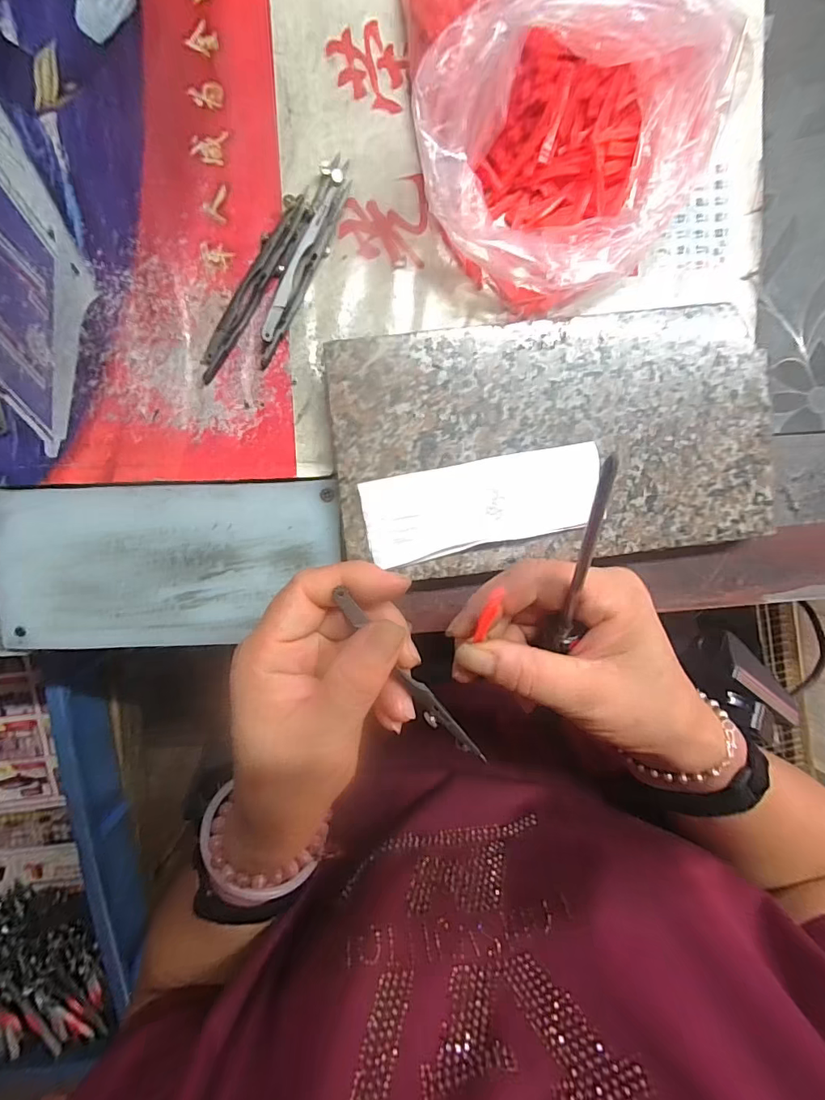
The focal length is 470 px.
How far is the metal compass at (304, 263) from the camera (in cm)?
26.2
